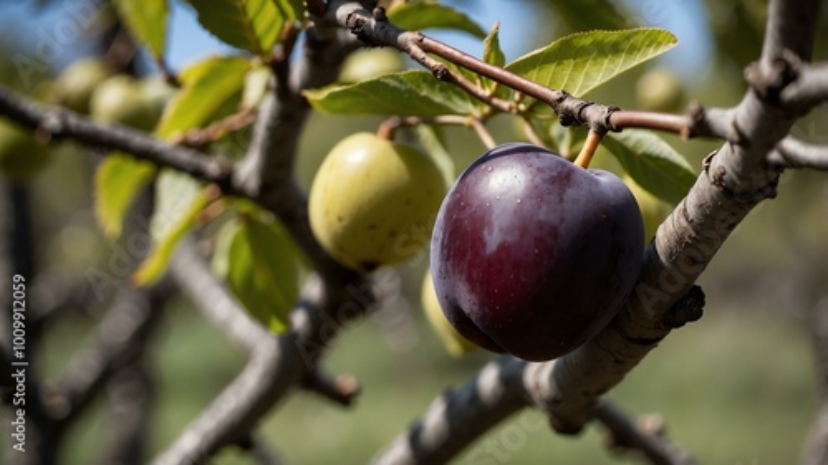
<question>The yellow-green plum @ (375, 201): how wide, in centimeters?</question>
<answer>approximately 4.0cm</answer>
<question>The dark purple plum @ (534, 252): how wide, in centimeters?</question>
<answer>approximately 5.2cm</answer>
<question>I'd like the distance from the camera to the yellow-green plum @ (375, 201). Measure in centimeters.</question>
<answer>approximately 45.4cm</answer>
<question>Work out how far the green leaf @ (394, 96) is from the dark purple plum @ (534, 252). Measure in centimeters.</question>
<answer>approximately 7.6cm</answer>
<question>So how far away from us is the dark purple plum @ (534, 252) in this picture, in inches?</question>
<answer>approximately 14.0in</answer>
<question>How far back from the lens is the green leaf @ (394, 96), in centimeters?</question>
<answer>approximately 40.8cm</answer>
